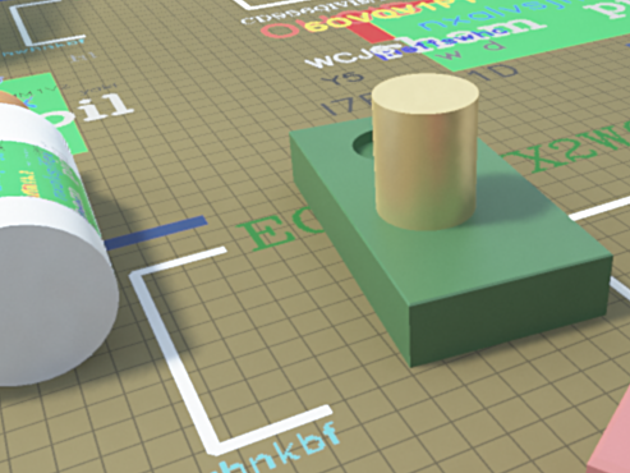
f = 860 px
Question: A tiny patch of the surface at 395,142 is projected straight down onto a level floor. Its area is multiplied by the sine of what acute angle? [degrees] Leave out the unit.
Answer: 0

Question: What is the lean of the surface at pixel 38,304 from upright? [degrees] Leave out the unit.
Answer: 0

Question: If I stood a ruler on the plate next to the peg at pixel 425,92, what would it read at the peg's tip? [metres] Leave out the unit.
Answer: 0.035

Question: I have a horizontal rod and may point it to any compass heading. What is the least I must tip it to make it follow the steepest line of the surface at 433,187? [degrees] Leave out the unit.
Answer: 90

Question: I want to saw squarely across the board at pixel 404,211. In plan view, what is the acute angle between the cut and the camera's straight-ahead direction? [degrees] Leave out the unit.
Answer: 73

